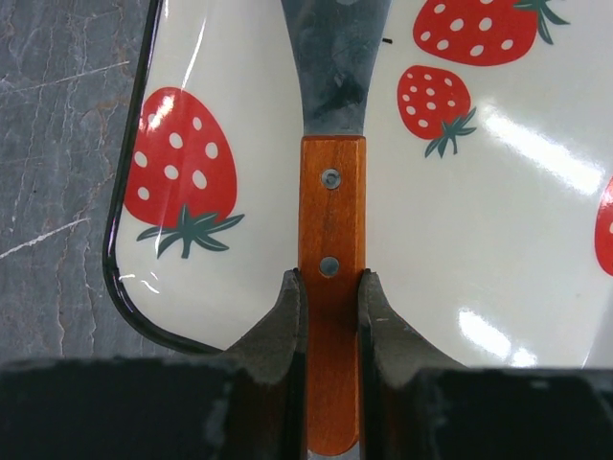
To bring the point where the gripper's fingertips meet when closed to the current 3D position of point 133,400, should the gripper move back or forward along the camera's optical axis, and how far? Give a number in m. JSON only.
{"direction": "back", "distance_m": 0.116}

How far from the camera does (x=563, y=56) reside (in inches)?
6.76

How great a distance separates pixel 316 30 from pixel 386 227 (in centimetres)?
9.9

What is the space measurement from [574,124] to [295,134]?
0.128m

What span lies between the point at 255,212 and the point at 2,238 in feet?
0.530

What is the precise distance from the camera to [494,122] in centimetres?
18.2

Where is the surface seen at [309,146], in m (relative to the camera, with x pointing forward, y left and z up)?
(0.133, -0.001, 0.027)

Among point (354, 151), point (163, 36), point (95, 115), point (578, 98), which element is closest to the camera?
point (354, 151)

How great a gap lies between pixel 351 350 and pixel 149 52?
0.580 ft

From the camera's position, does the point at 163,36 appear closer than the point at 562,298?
No

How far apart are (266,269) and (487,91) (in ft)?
0.447

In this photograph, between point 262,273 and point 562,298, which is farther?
point 262,273

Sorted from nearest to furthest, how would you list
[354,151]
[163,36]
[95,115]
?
1. [354,151]
2. [163,36]
3. [95,115]

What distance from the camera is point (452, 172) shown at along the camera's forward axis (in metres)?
0.189

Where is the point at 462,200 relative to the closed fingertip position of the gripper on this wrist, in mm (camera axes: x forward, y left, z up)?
(40, -61, 33)

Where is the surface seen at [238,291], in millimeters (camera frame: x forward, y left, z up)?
(222, 35, -32)

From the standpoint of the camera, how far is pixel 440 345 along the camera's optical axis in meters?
0.197

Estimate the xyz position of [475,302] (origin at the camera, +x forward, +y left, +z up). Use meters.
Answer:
(0.191, -0.081, -0.035)

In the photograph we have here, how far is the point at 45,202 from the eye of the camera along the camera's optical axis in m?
0.251

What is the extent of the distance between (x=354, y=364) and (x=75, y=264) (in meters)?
0.188

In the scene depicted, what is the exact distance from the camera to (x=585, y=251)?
0.176 metres

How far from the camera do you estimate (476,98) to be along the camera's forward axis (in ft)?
0.600

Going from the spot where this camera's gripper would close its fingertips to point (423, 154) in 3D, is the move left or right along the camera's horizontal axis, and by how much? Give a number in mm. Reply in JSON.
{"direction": "right", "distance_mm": 44}

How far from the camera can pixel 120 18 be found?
0.748 ft

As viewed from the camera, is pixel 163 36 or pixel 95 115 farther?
pixel 95 115

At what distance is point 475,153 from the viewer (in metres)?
0.185

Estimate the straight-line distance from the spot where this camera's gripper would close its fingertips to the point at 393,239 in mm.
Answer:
60
